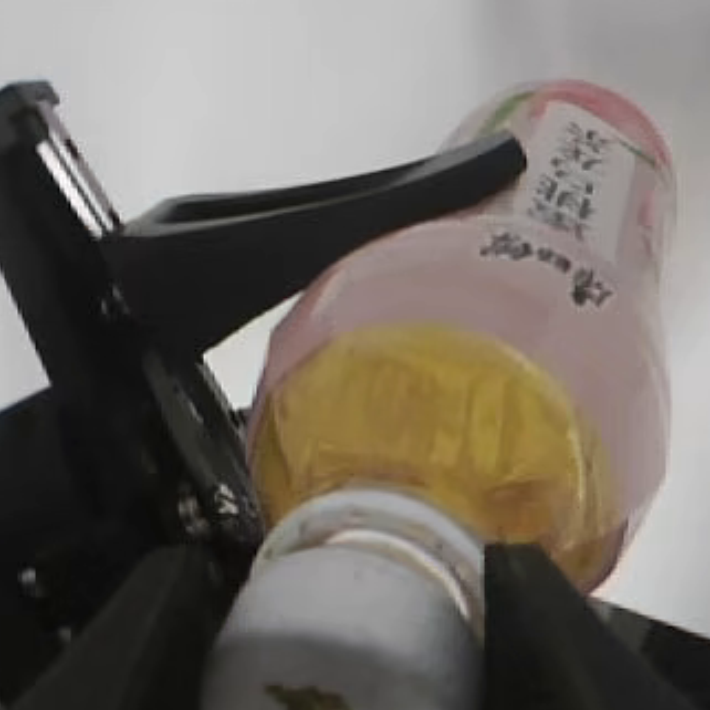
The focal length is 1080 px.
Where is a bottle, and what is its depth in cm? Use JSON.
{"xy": [465, 392], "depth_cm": 13.3}
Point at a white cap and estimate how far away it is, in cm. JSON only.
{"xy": [341, 691], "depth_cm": 10.5}
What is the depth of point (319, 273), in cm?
18.1
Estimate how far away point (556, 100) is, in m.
0.264
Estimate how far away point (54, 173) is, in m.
0.194
